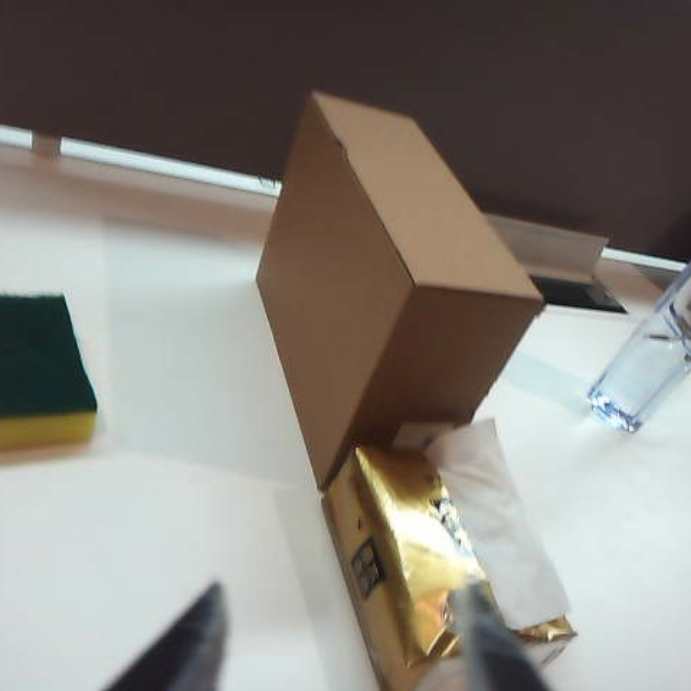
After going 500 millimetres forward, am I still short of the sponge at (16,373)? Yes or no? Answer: No.
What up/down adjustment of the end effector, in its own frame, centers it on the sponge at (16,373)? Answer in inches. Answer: Down: 4.5 inches.
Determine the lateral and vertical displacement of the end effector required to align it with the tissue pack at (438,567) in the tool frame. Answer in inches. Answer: Right: 0.9 inches and down: 7.7 inches.
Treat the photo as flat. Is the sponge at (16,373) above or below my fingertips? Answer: Above.
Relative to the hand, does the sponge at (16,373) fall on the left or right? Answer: Left.
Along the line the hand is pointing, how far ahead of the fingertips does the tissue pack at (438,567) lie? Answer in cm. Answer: ~18.6 centimetres.
